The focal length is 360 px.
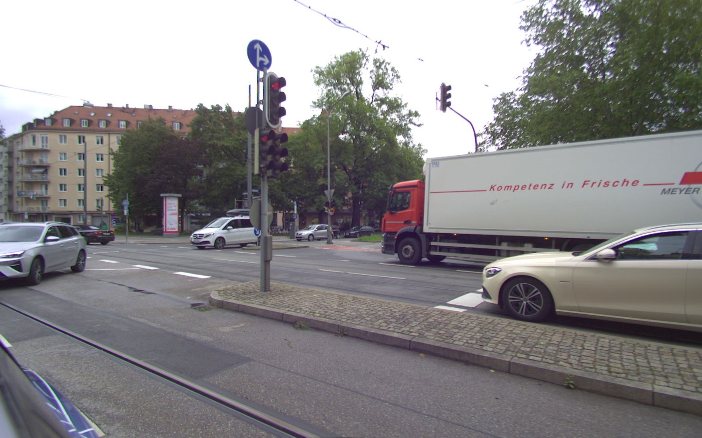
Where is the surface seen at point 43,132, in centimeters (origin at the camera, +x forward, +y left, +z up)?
(6506, 5386, 1477)

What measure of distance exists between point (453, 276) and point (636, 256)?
5281 mm

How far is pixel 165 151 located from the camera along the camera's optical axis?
40483 mm

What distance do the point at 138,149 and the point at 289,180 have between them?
19801 mm

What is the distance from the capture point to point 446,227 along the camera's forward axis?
40.1 ft

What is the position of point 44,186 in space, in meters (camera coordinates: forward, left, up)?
(65.16, 53.84, 5.39)

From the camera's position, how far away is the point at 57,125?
66.7 meters

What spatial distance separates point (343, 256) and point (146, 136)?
35.4 m

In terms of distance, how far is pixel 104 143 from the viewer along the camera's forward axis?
66508 millimetres

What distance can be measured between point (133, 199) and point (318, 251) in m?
30.9

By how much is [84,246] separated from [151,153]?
125ft

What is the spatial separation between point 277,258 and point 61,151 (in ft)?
232

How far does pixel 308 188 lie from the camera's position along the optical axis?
48.5 metres

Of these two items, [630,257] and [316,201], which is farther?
[316,201]

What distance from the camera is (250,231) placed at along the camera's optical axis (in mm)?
22897

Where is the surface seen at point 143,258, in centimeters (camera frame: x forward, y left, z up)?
(1496, 829, -163)

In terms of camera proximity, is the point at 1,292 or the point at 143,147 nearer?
the point at 1,292

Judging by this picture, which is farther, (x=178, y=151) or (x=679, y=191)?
(x=178, y=151)

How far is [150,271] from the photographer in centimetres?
1103

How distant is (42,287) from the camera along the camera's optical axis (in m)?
8.38

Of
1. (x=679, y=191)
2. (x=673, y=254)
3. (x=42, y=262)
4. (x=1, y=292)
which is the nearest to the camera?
(x=673, y=254)

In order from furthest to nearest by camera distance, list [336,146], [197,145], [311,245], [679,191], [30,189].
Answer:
[30,189], [336,146], [197,145], [311,245], [679,191]

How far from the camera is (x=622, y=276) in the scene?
15.5ft
